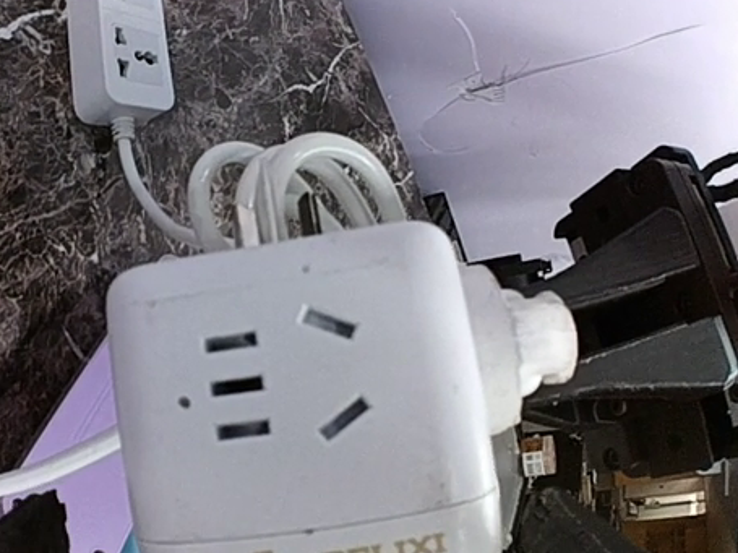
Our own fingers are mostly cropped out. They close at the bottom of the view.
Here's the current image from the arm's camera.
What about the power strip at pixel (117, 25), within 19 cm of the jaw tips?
No
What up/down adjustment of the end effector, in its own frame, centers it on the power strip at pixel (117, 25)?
7.9 cm up
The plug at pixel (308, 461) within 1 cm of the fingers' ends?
No
